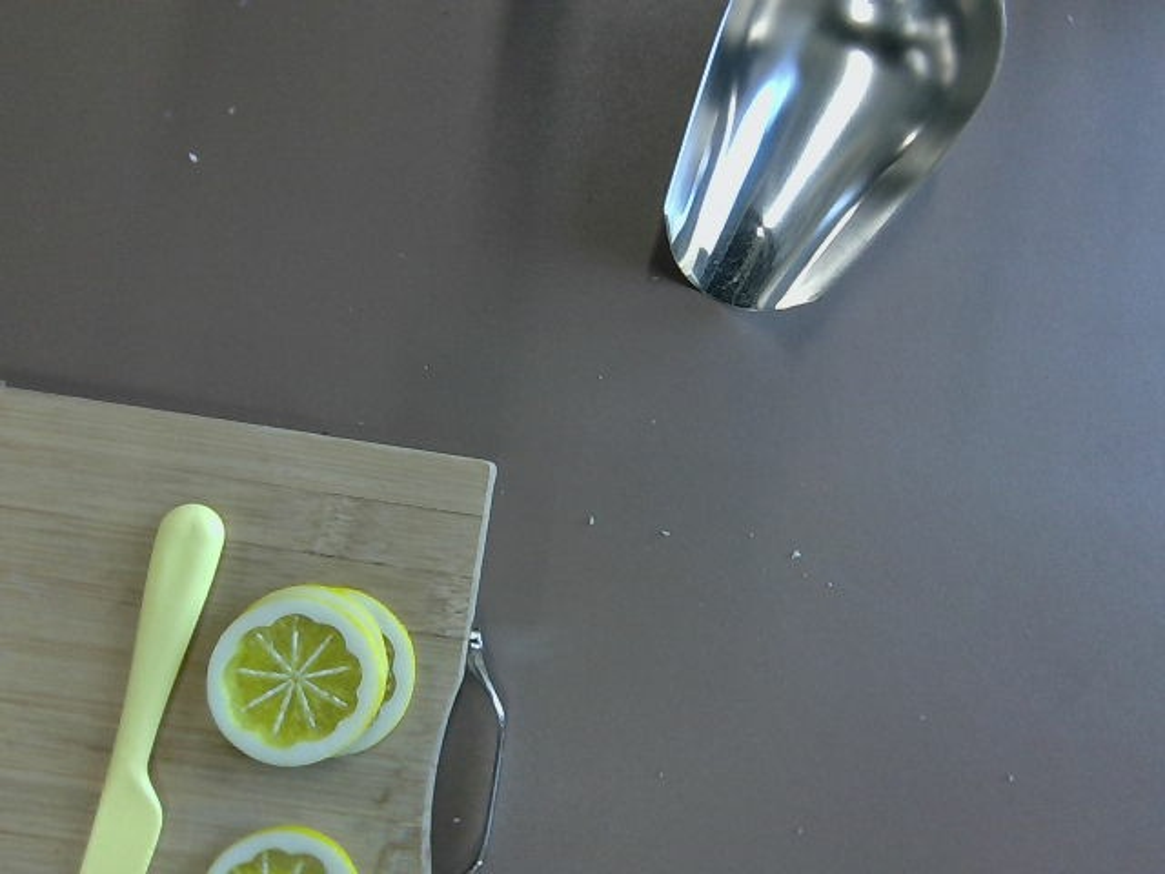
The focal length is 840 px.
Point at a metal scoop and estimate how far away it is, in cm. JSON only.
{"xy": [830, 101], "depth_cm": 31.5}
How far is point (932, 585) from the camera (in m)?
0.331
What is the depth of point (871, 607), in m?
0.329
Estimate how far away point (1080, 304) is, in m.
0.338
